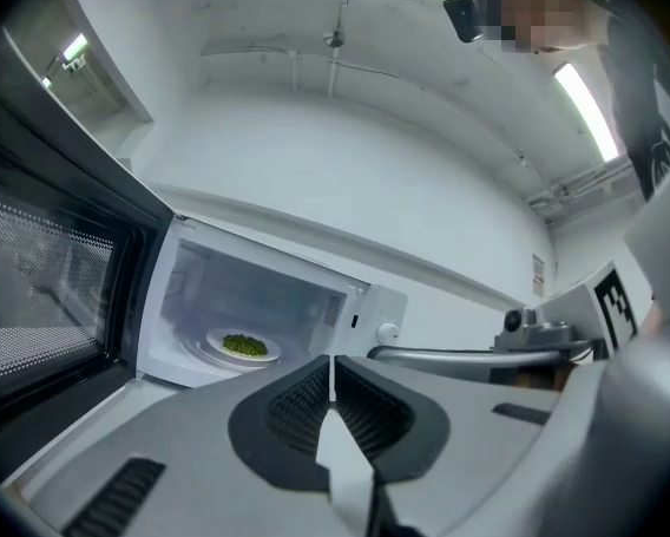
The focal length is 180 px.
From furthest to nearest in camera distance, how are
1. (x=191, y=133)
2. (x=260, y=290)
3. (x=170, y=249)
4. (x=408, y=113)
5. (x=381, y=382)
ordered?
(x=408, y=113)
(x=191, y=133)
(x=260, y=290)
(x=170, y=249)
(x=381, y=382)

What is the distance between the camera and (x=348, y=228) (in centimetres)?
135.2

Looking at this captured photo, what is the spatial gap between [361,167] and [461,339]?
190.0 cm

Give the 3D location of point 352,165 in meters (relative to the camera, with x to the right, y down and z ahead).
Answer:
(0.156, -0.896, 1.429)

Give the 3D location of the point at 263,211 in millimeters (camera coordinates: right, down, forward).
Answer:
(-568, -458, 1327)

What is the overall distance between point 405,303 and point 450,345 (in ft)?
5.429

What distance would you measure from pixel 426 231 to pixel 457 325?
956mm

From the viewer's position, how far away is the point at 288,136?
4.538ft

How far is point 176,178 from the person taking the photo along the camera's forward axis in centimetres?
118.7

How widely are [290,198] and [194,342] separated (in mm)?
1263

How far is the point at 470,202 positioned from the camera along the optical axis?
1.603 metres

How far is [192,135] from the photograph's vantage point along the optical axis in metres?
1.249

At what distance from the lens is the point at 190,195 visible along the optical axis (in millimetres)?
1260

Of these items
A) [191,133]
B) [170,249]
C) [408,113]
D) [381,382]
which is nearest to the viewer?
[381,382]

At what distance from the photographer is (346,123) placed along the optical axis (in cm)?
149.7

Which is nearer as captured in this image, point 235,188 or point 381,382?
point 381,382

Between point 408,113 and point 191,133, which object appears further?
point 408,113

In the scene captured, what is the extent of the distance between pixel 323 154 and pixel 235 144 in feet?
2.719

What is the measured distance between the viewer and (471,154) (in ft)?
5.679

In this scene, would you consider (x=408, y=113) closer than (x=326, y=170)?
No

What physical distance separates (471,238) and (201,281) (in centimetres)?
208.3

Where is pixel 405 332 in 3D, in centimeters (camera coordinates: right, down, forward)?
(60.5, 54.4, 142.9)

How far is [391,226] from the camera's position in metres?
1.409
